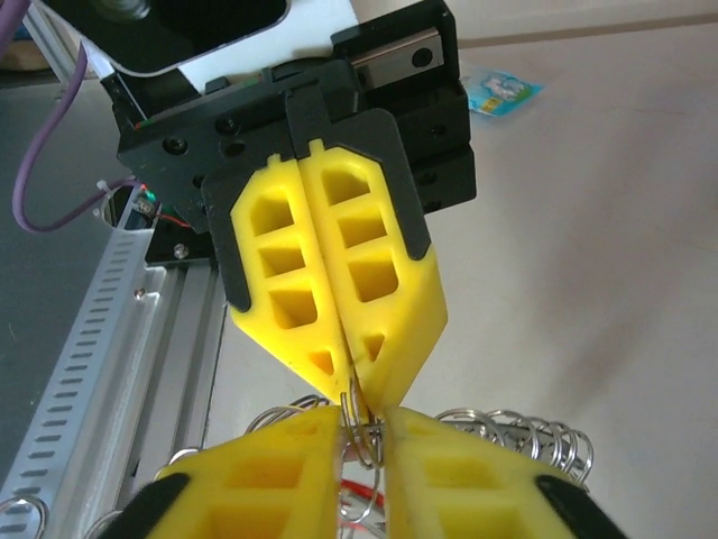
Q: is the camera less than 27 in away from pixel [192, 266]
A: Yes.
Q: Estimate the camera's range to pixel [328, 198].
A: 4.2 in.
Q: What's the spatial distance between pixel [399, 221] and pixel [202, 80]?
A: 3.1 in.
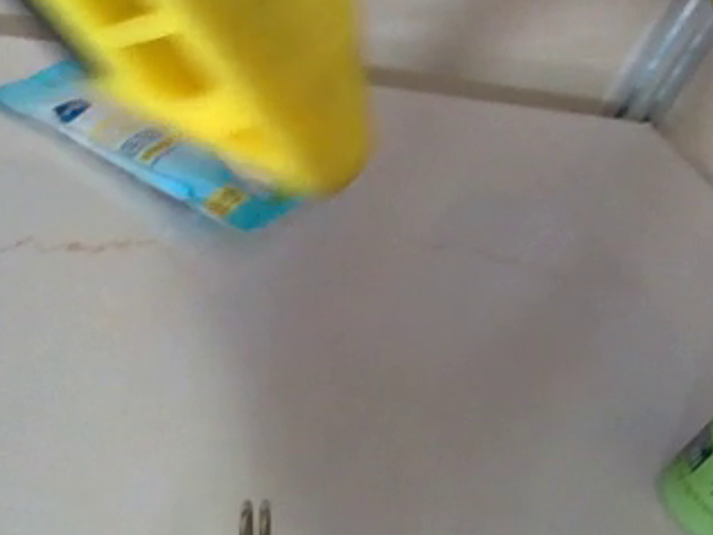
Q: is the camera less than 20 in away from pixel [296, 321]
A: Yes.
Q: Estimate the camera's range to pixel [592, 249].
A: 22.9 in.
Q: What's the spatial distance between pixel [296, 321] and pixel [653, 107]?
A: 20.4 in.
